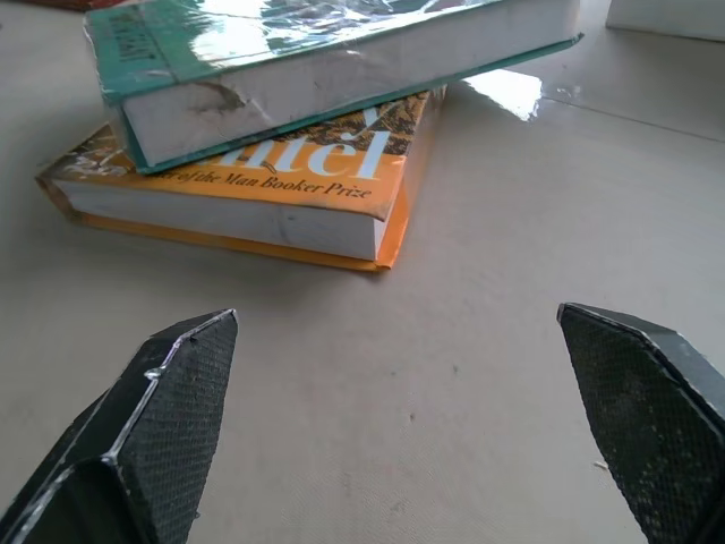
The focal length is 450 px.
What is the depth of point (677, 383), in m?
0.064
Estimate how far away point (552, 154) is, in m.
0.243
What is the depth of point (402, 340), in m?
0.168
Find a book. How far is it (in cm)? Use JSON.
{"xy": [323, 193], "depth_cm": 16.8}
